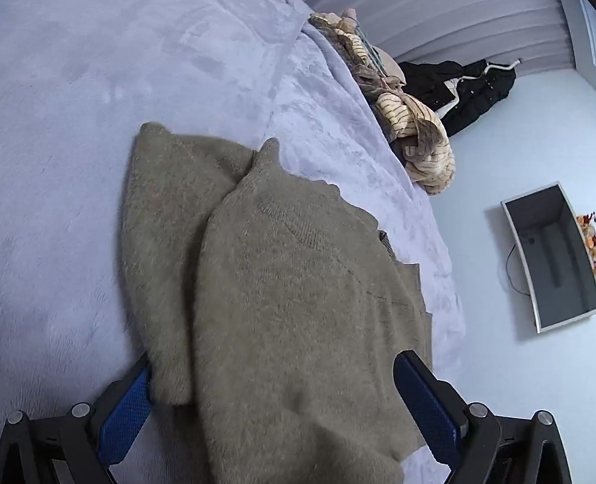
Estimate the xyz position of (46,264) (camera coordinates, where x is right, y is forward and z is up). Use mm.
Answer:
(-106, 79, -6)

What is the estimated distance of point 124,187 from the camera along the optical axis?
0.12m

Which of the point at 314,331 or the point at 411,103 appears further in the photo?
the point at 411,103

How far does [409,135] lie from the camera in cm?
63.4

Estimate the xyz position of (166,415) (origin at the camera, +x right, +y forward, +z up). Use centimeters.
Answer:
(-6.0, 9.5, -7.8)

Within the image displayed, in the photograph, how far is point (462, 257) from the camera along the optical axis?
1.35m

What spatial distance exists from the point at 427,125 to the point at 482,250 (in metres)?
1.05

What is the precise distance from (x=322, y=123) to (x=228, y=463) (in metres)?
0.36

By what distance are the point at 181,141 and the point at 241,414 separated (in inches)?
6.44

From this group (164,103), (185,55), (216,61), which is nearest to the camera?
(164,103)

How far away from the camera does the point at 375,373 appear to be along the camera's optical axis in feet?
0.76

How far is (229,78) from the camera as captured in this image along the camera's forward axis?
8.93 inches

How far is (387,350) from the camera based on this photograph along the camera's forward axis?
0.887 feet

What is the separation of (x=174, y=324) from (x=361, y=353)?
0.17 metres

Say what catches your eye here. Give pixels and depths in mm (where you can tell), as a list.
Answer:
- lavender blanket [35,171]
- olive-brown knit sweater [287,290]: 170 mm
- black jacket [464,91]: 1359 mm
- screen [552,255]

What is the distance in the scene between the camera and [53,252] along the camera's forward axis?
0.08 meters

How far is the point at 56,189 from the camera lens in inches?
3.54

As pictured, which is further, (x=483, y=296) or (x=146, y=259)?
(x=483, y=296)
